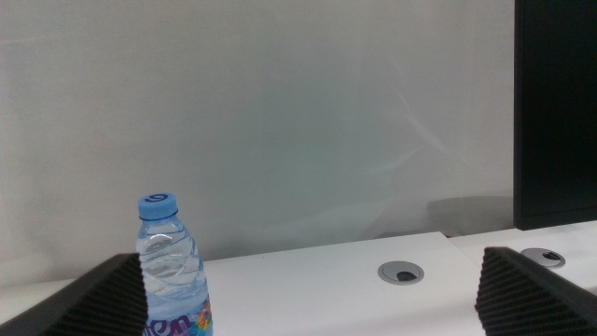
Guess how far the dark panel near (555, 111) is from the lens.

41.6 centimeters

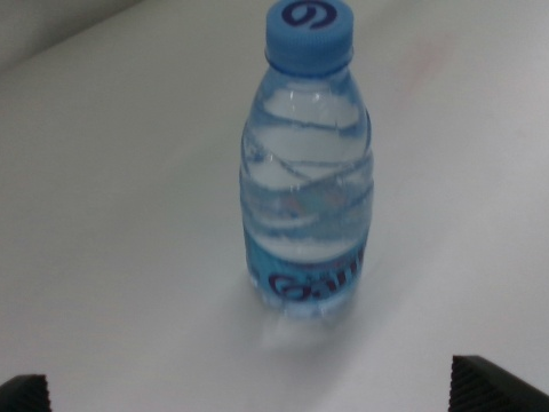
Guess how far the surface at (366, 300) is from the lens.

28.8 centimeters

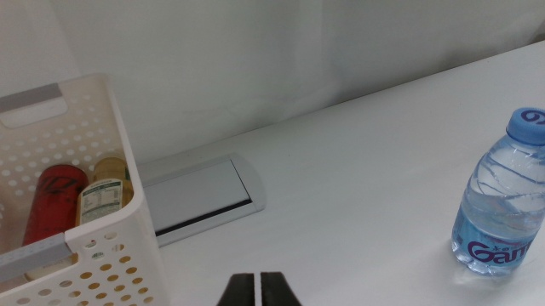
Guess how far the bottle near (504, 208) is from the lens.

30.6 centimeters

